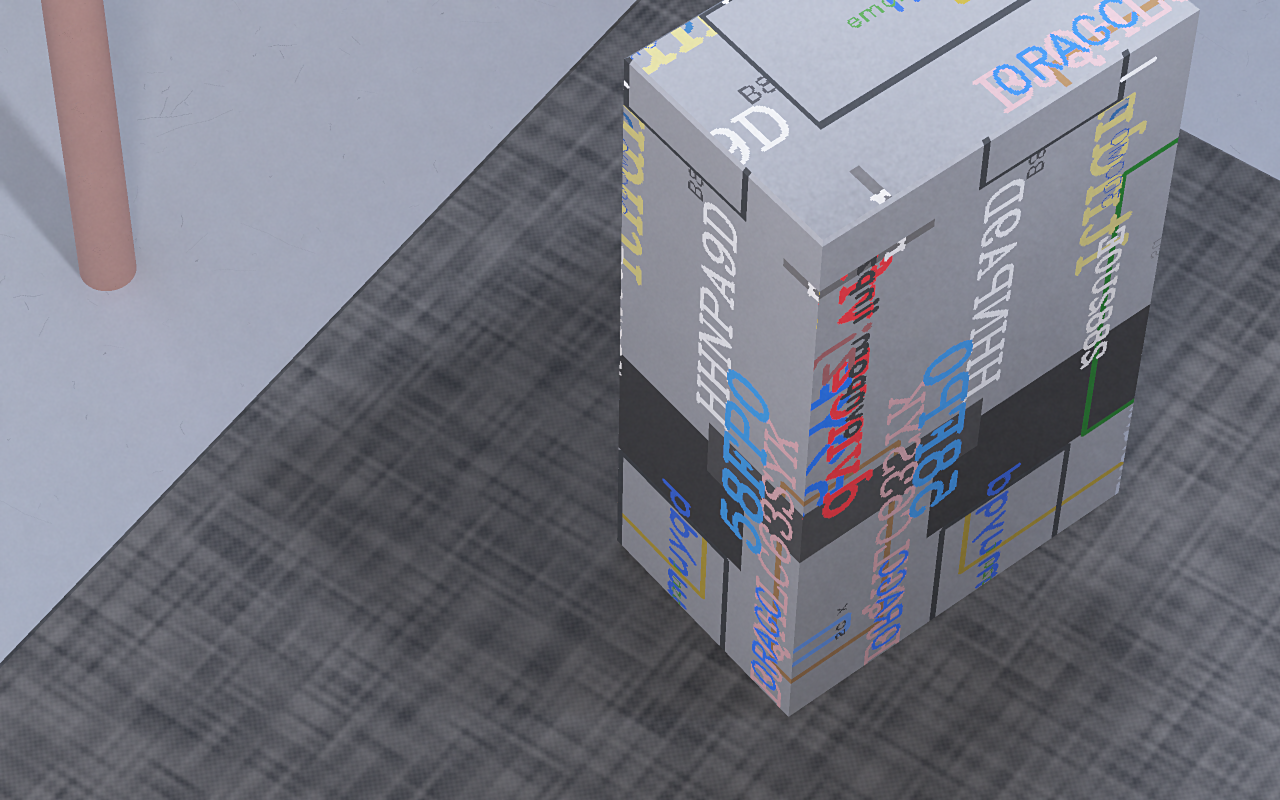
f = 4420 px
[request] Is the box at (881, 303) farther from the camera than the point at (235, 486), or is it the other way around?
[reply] The point at (235, 486).
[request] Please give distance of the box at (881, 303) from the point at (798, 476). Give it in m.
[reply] Around 0.051 meters.
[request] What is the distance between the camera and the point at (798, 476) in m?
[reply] Around 0.933 meters.
